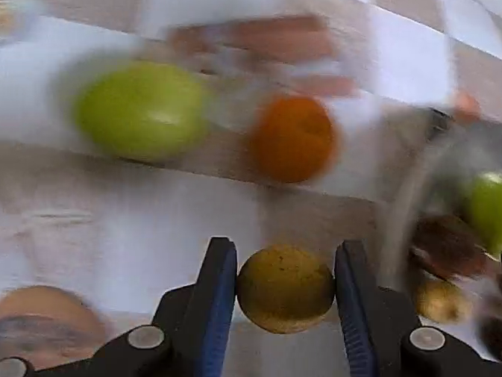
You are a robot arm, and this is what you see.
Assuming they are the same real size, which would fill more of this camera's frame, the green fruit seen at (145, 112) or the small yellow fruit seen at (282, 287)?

the small yellow fruit

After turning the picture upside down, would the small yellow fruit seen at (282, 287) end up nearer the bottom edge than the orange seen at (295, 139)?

no

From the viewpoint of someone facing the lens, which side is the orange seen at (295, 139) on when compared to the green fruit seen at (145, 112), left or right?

left

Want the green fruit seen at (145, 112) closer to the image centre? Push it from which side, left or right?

left

